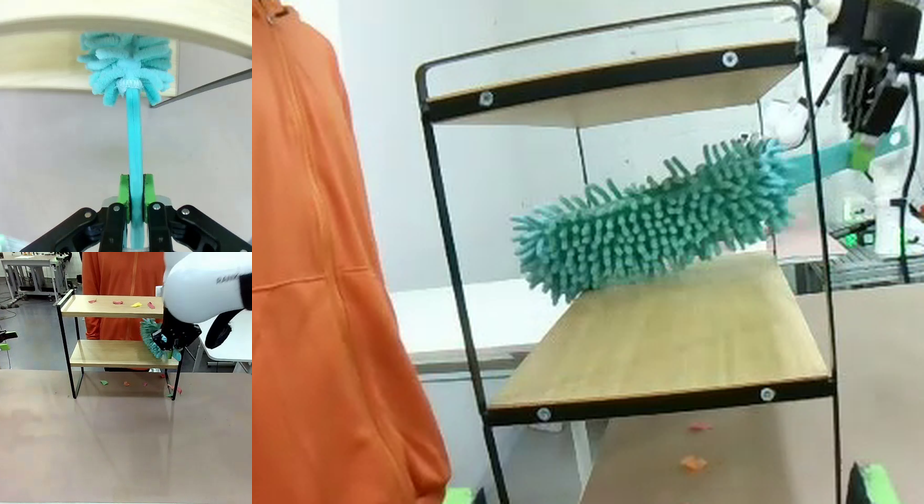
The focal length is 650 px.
> Guess how far the shelf at <669, 348> is from the lens.
A. 42.4 cm B. 154.7 cm C. 81.0 cm D. 295.6 cm
A
> I wonder if the duster at <651, 220> is further away from the camera than the point at <658, 71>.
A. Yes B. No
A
> Tell me the distance between the camera and the point at <504, 138>.
A. 343.9 cm B. 193.0 cm
A
